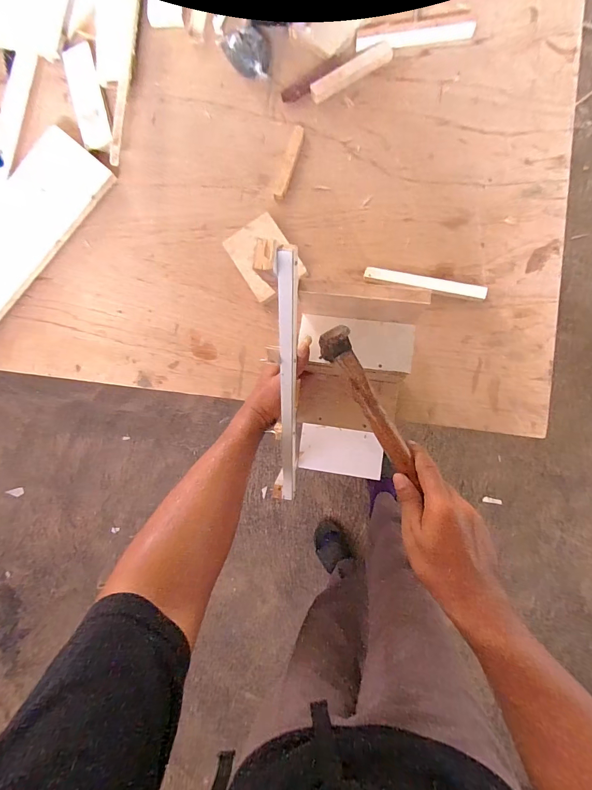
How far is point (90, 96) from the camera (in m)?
0.656
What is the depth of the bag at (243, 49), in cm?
61.3
